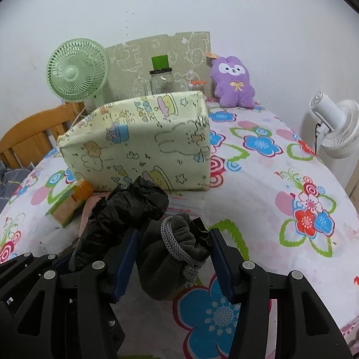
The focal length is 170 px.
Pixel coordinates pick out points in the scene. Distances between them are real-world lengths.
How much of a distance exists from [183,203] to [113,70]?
632 mm

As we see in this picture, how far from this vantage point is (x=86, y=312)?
0.041 metres

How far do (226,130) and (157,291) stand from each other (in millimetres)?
342

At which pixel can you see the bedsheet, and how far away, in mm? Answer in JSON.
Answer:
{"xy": [271, 210], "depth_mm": 181}

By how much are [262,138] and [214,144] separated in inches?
4.32

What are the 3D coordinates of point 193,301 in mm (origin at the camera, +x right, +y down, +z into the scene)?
(13, 103, 118)

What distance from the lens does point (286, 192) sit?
199 mm

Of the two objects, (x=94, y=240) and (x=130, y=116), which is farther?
(x=130, y=116)

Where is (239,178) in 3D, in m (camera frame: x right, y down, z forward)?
(0.084, -0.002, 0.231)

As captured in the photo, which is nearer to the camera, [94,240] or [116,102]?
[94,240]

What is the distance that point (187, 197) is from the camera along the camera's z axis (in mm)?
212

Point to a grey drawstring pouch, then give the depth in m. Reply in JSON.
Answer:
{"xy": [174, 257], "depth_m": 0.092}

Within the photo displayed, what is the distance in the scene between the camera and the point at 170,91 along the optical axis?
48.2 centimetres

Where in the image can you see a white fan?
[340,130]

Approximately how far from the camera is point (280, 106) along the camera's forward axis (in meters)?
0.599

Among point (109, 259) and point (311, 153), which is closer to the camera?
point (109, 259)

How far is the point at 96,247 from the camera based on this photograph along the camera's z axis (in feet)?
0.342

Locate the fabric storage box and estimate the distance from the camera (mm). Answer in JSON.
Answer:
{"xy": [136, 143], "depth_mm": 178}

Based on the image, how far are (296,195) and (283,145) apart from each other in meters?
0.147

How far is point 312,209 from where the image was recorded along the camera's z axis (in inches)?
6.71

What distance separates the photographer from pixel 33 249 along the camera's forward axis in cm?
16.1
